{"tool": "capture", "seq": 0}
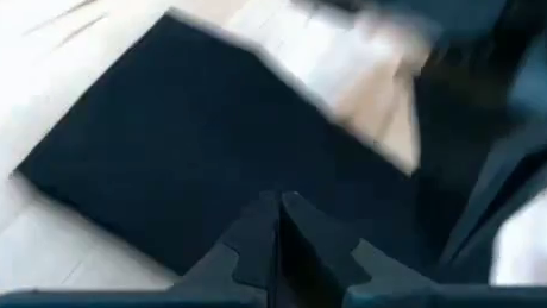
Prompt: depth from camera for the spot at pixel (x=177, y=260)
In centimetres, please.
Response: 16.1 cm

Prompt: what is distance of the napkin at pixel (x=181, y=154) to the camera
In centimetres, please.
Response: 18.0 cm

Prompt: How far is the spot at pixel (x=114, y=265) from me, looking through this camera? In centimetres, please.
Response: 15.0 cm

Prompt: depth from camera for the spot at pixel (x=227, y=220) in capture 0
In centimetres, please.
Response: 17.9 cm

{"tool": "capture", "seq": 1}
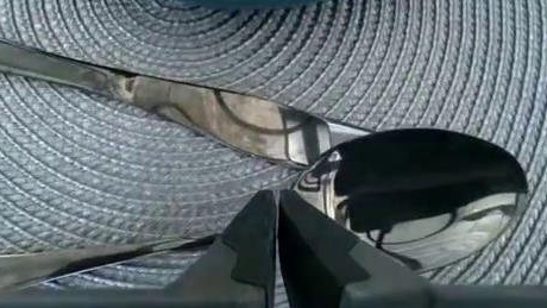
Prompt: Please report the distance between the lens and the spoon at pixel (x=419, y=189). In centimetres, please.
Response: 13.5 cm

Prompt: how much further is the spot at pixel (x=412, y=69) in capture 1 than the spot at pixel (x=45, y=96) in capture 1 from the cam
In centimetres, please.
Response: 2.3 cm

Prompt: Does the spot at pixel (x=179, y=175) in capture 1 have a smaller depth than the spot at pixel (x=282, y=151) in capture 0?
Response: yes

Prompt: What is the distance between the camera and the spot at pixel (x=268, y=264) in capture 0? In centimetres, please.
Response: 6.5 cm

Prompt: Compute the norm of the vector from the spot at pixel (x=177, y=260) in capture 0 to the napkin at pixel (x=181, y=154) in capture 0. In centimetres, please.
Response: 4.9 cm

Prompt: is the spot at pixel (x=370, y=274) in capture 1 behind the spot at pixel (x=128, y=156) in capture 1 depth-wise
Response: no

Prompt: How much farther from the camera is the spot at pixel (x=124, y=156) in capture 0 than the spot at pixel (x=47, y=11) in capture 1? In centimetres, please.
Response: 3.4 cm

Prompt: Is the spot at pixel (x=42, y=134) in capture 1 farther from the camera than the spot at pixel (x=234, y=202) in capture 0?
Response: no

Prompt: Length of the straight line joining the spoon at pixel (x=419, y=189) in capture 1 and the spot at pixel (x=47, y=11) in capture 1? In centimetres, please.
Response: 14.6 cm

